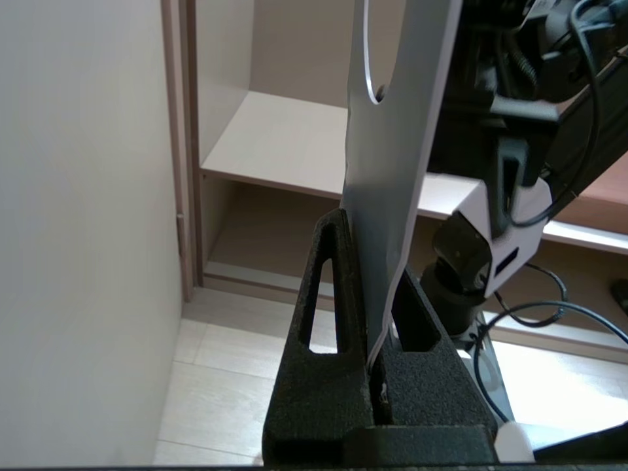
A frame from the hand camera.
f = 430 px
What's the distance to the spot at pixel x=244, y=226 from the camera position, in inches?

53.3

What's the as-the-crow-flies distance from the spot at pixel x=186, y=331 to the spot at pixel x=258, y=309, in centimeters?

20.4

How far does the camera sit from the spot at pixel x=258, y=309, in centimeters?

120.7

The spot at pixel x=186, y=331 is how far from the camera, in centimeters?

111.2

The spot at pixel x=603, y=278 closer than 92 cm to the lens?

no

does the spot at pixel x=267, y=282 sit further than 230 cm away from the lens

no

